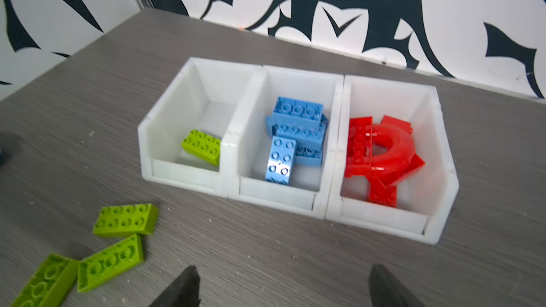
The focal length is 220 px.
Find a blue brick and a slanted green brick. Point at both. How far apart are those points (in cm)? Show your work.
Blue brick: at (283, 145), depth ≈ 28.0 cm
Slanted green brick: at (121, 256), depth ≈ 25.2 cm
Difference in the image plane ≈ 22.6 cm
Depth difference = 28.0 - 25.2 = 2.8 cm
Total distance = √(difference in the image plane² + depth difference²) = √(22.6² + 2.8²) = 22.8 cm
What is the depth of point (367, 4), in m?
0.42
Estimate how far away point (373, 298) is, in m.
0.09
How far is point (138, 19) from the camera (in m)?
0.59
